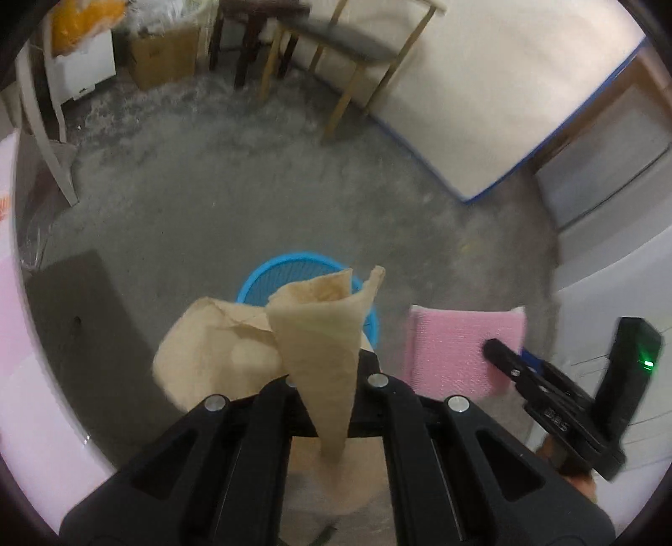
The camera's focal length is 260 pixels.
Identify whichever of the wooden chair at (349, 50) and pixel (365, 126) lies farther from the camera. pixel (365, 126)
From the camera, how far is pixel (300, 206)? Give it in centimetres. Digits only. 77.0
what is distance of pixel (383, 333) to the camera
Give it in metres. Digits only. 0.705
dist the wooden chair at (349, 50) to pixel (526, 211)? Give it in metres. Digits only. 1.763
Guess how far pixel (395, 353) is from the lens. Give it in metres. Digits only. 0.692
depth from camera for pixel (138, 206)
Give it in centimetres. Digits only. 56.9
